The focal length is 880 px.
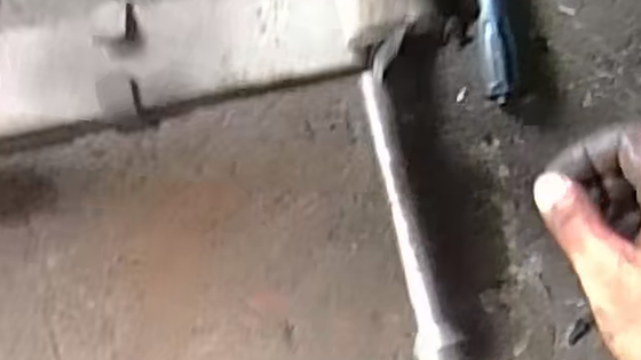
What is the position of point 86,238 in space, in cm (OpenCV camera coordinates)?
(-15.5, 3.8, 60.8)

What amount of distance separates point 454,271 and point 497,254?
1.41 inches

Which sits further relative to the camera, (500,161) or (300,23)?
(500,161)

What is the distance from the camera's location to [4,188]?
0.433 metres

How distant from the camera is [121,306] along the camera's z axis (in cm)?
60.5

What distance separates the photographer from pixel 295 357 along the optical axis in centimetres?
60.2

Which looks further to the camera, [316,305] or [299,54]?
[316,305]

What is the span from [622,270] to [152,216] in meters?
0.345

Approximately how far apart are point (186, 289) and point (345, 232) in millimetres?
113

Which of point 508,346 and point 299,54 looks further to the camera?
point 508,346

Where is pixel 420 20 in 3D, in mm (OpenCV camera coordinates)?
(51, -81, 436)

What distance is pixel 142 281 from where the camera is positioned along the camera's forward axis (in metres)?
0.605

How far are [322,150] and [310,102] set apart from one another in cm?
3.5

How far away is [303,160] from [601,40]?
9.23 inches

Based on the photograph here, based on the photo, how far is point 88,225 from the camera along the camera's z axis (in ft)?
1.994

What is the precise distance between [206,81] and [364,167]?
0.149 m

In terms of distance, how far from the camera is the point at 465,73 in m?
0.619

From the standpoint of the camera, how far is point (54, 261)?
0.606 meters

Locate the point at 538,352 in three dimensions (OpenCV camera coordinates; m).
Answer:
(0.152, 0.120, 0.604)

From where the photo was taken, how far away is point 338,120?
0.614 metres

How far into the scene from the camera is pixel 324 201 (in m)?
0.612
